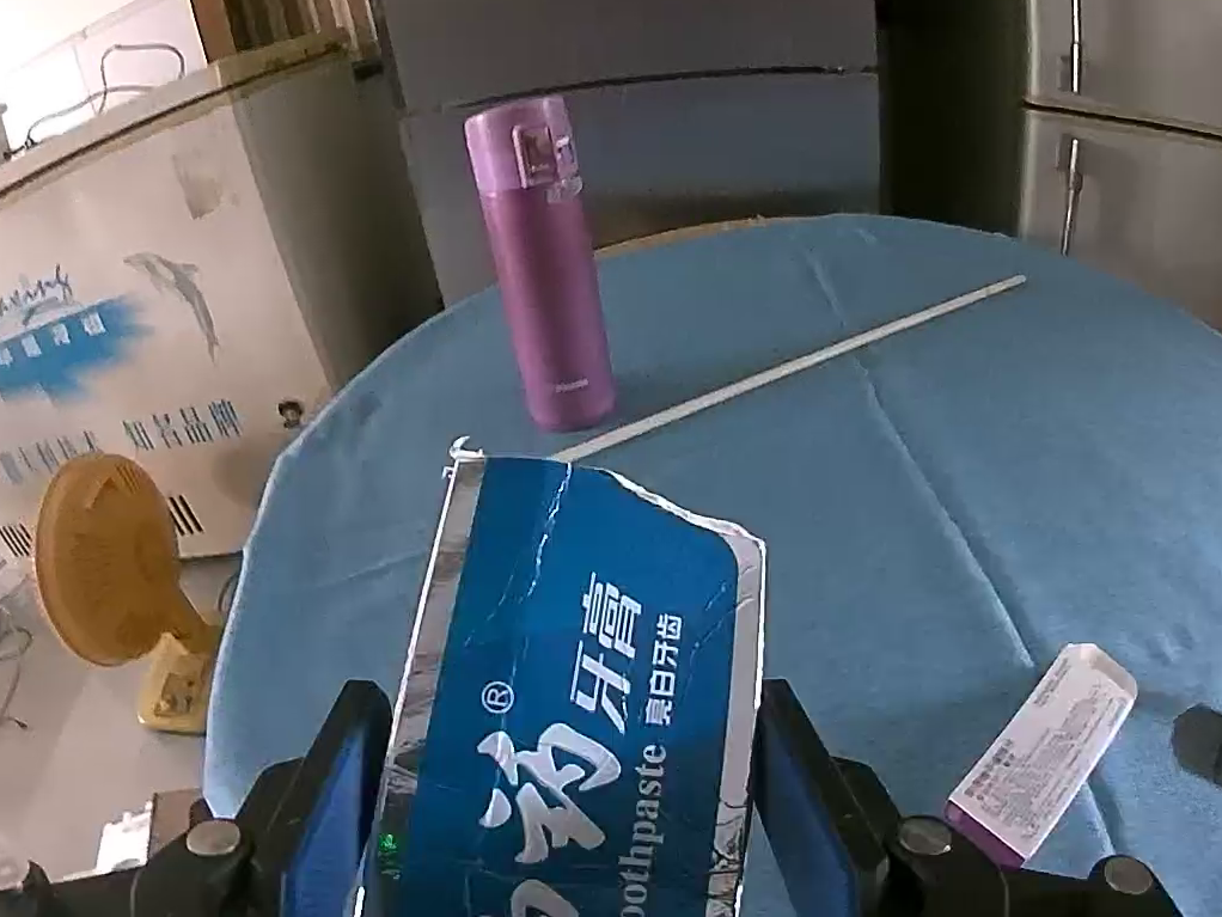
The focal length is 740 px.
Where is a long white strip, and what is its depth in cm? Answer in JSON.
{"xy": [802, 362], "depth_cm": 52.0}
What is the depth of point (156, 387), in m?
1.071
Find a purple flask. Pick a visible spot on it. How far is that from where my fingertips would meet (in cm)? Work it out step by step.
Where the fingertips would meet: at (560, 697), depth ≈ 13.1 cm
Purple flask: at (517, 146), depth ≈ 37.1 cm
Ahead = object depth - fingertip depth = 37.1 - 13.1 = 24.0 cm
Right of the fingertips ≈ -2.4 cm
Down from the fingertips ≈ -23.4 cm
Straight-line distance = √(ahead² + right² + down²) = √(24.0² + (-2.4)² + (-23.4)²) = 33.6 cm
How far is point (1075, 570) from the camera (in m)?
0.332
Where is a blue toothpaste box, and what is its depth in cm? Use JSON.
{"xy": [557, 854], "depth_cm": 9.5}
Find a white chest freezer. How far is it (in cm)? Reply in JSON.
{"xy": [158, 287], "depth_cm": 95.7}
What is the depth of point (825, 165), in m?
0.764
